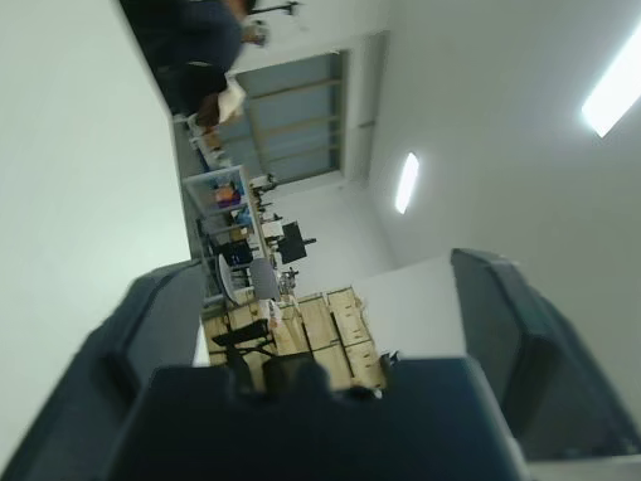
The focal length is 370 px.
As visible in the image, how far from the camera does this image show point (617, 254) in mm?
2473

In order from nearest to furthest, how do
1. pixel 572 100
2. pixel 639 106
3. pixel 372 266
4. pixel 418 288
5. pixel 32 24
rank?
pixel 32 24 < pixel 639 106 < pixel 572 100 < pixel 418 288 < pixel 372 266

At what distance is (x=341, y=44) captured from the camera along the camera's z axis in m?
4.962

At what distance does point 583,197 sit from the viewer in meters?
2.668

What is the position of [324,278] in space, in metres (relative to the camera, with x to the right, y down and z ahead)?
(0.055, 0.564, 5.428)

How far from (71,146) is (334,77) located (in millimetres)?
5448

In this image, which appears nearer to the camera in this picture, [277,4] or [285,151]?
[277,4]

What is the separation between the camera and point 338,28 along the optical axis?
482.9 centimetres

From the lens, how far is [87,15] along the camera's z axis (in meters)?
0.557

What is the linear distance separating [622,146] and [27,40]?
2.948 m

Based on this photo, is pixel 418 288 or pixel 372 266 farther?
pixel 372 266

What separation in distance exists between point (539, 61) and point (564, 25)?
0.916 feet

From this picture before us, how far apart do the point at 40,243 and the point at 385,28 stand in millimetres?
5461

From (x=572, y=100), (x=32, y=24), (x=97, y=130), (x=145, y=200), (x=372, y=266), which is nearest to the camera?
(x=32, y=24)

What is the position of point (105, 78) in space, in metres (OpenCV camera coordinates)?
(-0.308, -0.231, 0.560)

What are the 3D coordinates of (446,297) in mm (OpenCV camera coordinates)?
(1520, 692, 4452)

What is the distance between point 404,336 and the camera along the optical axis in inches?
163.53

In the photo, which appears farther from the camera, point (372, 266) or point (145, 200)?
point (372, 266)

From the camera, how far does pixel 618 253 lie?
8.074ft

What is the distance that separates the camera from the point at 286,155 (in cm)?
610.4

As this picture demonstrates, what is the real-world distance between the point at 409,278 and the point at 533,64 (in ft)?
8.153

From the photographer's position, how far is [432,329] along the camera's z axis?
4.218m

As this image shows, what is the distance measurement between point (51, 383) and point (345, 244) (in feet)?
18.252
